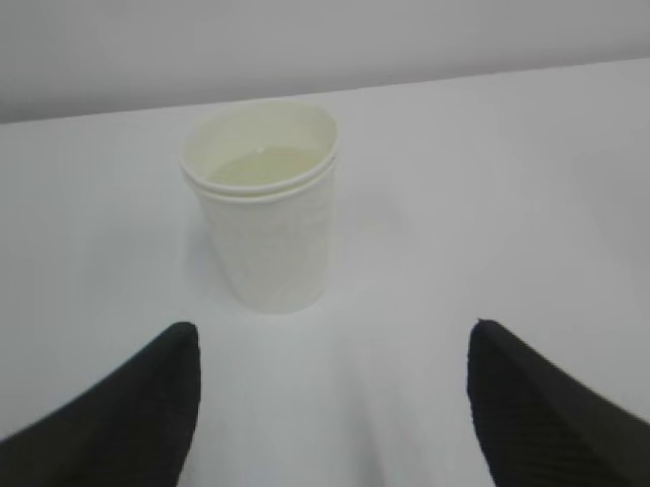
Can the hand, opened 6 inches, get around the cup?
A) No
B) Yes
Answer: B
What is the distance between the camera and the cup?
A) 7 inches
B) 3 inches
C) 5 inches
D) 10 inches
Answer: D
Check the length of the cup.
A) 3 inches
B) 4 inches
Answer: B
